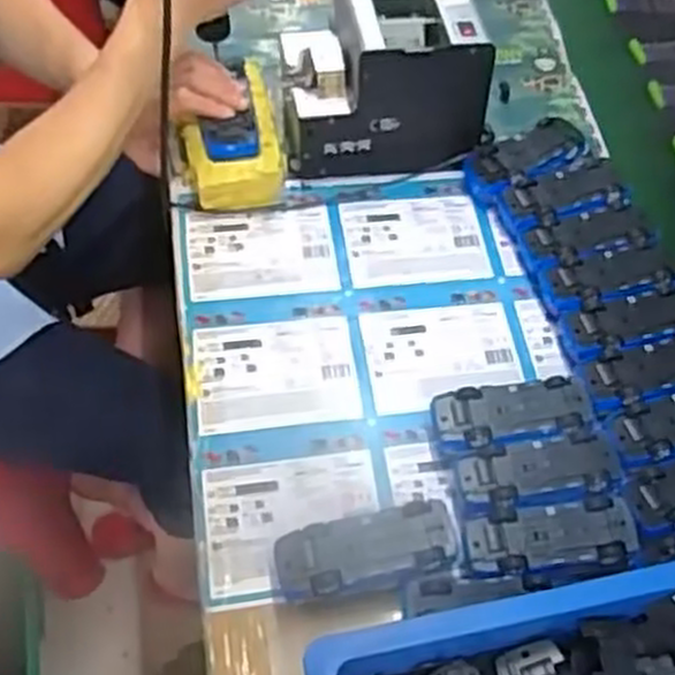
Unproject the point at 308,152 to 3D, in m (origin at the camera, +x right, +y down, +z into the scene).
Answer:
(-0.024, -0.169, 0.856)

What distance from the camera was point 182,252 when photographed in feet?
2.760

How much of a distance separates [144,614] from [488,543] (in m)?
0.859

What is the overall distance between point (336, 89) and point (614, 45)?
1.266 ft

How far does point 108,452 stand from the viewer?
968 mm

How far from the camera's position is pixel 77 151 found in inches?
31.69

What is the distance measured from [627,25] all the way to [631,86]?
93mm

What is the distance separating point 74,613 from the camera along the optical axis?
135.0 cm

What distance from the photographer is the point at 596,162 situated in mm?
871

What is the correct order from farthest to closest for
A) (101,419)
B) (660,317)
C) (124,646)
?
1. (124,646)
2. (101,419)
3. (660,317)

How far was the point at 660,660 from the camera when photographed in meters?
0.551

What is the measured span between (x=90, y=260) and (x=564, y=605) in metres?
0.821

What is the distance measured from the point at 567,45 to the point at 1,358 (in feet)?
2.354

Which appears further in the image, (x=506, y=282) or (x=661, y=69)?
(x=661, y=69)

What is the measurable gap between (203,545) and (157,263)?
617 mm

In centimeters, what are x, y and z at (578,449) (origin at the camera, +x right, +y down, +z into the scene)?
(18.8, 8.7, 66.3)

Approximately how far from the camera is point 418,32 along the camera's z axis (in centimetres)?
83.2

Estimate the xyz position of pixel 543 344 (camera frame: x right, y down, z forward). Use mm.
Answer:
(184, 7, 772)

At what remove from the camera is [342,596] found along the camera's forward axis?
0.621m

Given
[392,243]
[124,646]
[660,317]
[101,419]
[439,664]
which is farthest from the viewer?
[124,646]

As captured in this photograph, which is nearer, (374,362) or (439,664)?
(439,664)

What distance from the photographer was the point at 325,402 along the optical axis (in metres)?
0.742

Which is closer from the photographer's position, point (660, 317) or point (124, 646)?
point (660, 317)
